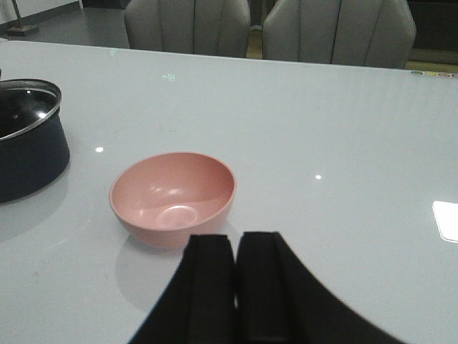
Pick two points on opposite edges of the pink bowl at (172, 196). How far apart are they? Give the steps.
Physical span: about 13.2 cm
Edges: (121, 222), (231, 172)
Span in pixels = sqrt((231 - 121)^2 + (222 - 172)^2) = 121 px
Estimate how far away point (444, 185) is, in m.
0.48
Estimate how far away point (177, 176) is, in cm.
44.1
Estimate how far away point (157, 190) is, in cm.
43.3
